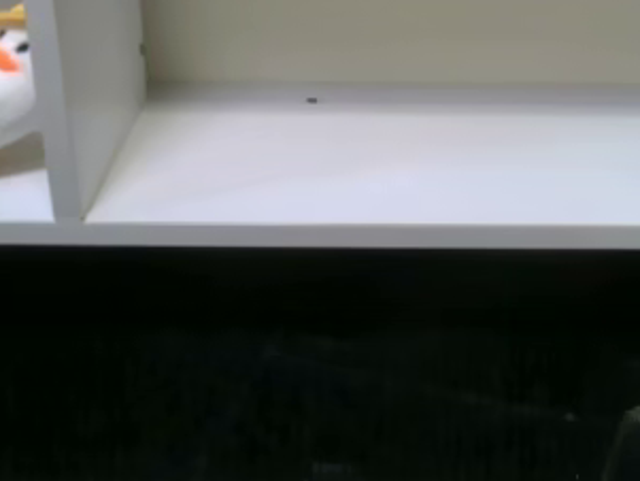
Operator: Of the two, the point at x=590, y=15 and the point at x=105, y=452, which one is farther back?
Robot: the point at x=590, y=15
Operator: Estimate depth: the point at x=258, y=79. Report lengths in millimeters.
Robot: 472mm
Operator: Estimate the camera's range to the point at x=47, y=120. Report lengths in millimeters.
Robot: 295mm
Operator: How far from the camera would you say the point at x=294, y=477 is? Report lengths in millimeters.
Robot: 304mm
